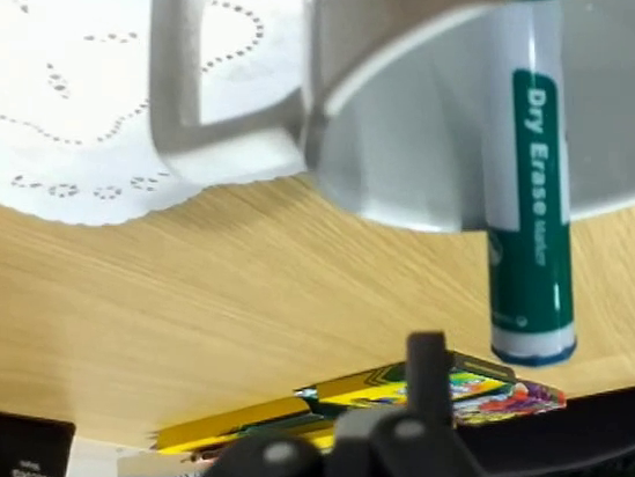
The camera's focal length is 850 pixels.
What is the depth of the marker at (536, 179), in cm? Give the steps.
Physical span ≈ 1.7 cm
Edges: (484, 181), (568, 178)
Apparent span = √((568 − 484)² + (181 − 178)²) = 84 px
Distance = focal length × physical span / apparent span = 850 × 1.7 / 84 = 17.2 cm
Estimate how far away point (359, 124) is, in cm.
15.4
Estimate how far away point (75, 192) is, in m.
0.335
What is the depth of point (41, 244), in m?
0.381
